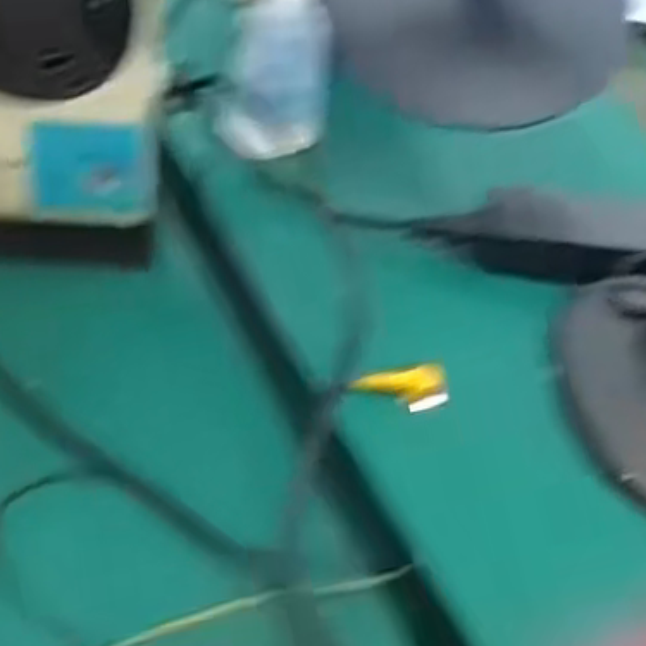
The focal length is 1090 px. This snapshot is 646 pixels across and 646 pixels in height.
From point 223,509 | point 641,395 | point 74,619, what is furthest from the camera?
point 641,395

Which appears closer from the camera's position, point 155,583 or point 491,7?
point 155,583

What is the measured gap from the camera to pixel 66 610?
0.482 m

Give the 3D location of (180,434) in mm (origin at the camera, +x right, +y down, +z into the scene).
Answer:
(-74, 58, 563)

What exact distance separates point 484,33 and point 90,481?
1.234ft

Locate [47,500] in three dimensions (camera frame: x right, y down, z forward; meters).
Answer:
(-0.132, 0.085, 0.520)

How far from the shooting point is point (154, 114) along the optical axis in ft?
2.052

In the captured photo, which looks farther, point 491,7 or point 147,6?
point 491,7

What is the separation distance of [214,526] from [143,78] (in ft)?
0.826

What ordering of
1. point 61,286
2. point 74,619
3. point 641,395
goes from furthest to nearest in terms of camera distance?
1. point 61,286
2. point 641,395
3. point 74,619

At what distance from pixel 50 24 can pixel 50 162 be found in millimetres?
88

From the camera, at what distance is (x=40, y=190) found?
0.635m

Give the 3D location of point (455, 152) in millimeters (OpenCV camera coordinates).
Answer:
(85, -109, 698)

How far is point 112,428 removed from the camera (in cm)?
56.3

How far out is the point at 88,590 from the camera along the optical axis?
0.491 m

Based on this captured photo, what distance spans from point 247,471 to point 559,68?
1.061 ft

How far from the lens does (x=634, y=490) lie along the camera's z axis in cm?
54.6

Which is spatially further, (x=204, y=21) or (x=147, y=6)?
(x=204, y=21)

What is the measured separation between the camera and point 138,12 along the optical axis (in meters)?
0.568

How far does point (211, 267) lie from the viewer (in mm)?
672

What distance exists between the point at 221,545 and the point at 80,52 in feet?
0.896

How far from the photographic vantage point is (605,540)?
621mm

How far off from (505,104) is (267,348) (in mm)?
229
